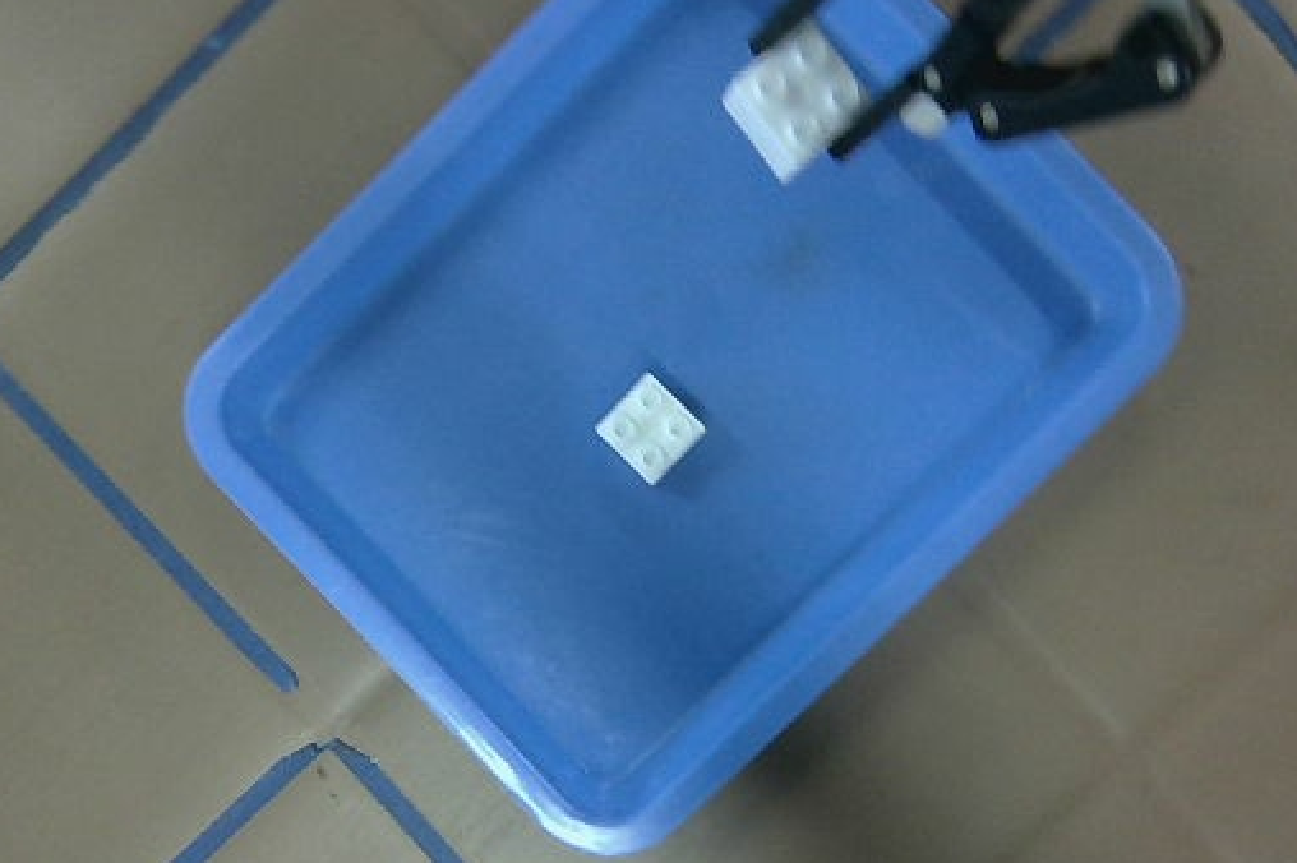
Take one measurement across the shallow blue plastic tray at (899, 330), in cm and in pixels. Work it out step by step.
Actual size: about 26.8 cm
Opposite edges: (438, 117), (918, 598)
Size in the image = sqrt((918 - 438)^2 + (598 - 117)^2) = 680 px
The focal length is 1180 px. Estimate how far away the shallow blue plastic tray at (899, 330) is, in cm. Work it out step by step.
Depth = focal length * actual size / size in the image = 1180 * 26.8 / 680 = 46.5 cm
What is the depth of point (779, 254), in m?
0.49
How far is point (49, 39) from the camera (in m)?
0.50
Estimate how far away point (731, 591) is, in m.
0.50
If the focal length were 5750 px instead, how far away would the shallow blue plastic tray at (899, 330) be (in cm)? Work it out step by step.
Depth = focal length * actual size / size in the image = 5750 * 26.8 / 680 = 226.6 cm
